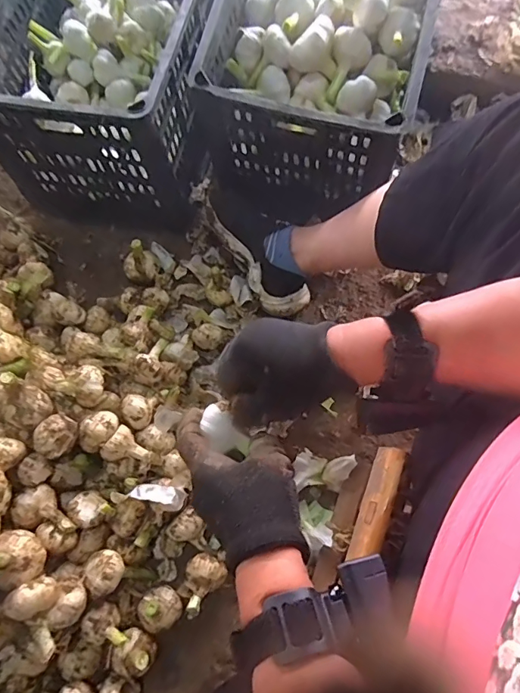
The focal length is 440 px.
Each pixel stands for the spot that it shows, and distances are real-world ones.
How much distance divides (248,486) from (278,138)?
1.760 feet

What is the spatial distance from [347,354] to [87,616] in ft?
1.471

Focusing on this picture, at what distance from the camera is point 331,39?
641 mm

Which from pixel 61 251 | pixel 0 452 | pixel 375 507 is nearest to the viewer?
pixel 375 507

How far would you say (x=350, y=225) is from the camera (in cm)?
59.9

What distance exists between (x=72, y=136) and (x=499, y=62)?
74.7cm

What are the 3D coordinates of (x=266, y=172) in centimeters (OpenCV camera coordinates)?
(1.1, -28.0, 74.5)

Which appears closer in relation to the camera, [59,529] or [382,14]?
[59,529]

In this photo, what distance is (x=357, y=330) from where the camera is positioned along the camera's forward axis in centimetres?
33.1

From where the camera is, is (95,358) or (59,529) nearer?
(59,529)

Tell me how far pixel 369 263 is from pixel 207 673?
0.582 m

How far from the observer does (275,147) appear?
26.94 inches

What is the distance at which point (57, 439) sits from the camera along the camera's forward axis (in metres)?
0.529

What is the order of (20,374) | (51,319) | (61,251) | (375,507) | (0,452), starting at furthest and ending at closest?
(61,251) > (51,319) > (20,374) > (0,452) > (375,507)

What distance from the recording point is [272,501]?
28.6 centimetres

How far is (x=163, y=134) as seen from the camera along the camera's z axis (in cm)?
65.9

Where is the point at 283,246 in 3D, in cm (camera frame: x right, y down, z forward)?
(3.6, -14.6, 67.1)

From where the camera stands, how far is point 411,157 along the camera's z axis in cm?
86.9

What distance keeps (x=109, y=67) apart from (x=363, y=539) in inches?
31.71

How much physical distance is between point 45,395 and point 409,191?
0.492 meters

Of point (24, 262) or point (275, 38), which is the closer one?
point (275, 38)

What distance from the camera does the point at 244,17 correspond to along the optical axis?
69.0 cm

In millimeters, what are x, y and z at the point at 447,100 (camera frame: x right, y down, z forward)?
(354, -458, 864)
